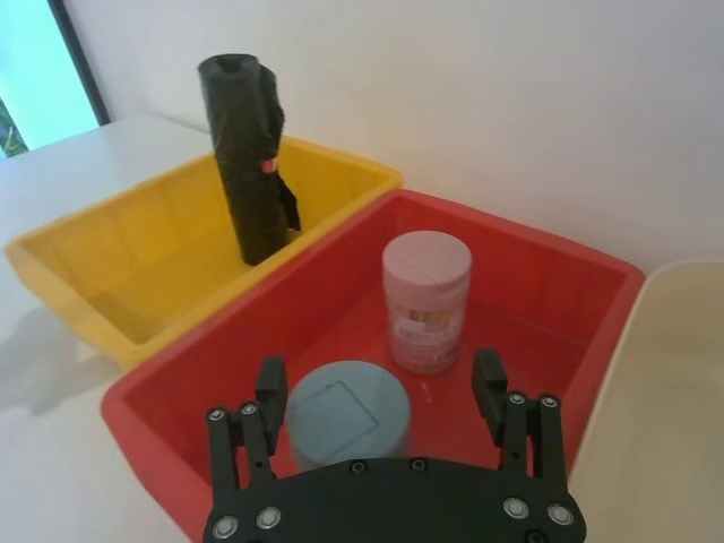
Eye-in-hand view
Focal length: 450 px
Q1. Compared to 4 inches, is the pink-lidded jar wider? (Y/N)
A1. N.

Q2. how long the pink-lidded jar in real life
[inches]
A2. ~3 inches.

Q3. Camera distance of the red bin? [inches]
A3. ~12 inches.

